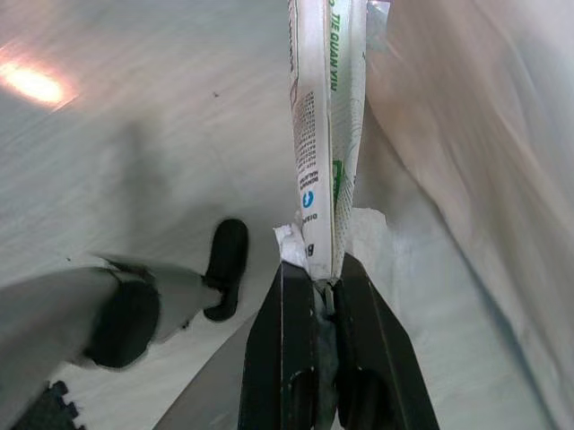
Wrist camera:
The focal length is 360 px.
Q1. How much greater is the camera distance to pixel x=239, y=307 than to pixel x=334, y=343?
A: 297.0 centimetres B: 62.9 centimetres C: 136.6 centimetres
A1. B: 62.9 centimetres

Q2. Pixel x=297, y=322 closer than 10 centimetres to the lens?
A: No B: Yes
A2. B: Yes

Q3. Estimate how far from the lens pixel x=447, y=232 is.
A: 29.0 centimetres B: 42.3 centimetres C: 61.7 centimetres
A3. C: 61.7 centimetres

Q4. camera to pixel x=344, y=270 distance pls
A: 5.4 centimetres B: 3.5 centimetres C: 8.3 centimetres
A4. C: 8.3 centimetres

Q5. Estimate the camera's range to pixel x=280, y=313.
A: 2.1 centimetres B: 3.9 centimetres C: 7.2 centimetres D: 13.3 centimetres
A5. C: 7.2 centimetres

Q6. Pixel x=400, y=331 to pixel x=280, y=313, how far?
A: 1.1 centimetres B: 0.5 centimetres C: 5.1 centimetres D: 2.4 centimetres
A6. D: 2.4 centimetres

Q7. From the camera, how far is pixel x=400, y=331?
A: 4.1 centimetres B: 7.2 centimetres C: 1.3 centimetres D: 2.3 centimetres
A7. B: 7.2 centimetres

